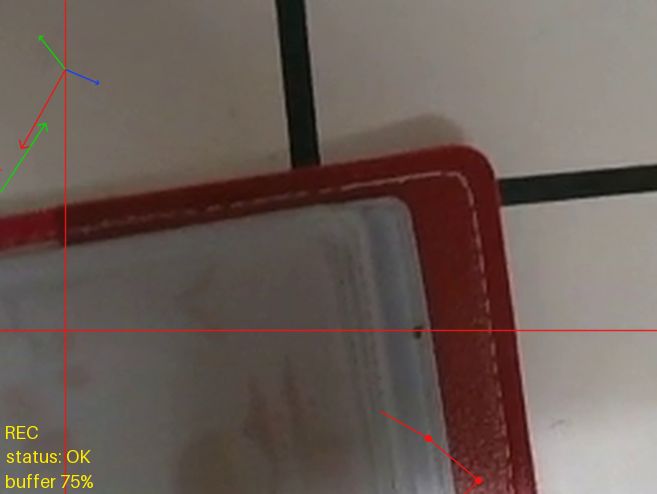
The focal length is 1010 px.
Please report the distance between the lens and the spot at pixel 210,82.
13.7 cm

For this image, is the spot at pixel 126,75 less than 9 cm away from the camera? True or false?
false

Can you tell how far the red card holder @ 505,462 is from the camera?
14.0 cm

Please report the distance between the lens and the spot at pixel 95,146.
13.6 cm

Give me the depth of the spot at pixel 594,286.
14.6 cm

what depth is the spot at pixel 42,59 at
13.4 cm

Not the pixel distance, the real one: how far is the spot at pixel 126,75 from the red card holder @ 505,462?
7.4 cm

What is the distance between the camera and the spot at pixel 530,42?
14.2 cm

